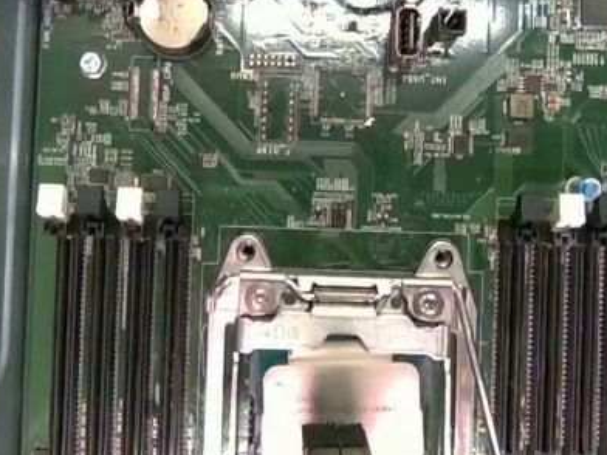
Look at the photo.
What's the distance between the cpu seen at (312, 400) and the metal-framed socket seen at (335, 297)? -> Measured in 3D, the distance from the cpu seen at (312, 400) to the metal-framed socket seen at (335, 297) is 28 mm.
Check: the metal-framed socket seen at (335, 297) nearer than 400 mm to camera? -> yes
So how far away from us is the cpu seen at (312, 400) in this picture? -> Measured from the camera, the cpu seen at (312, 400) is 168 mm away.
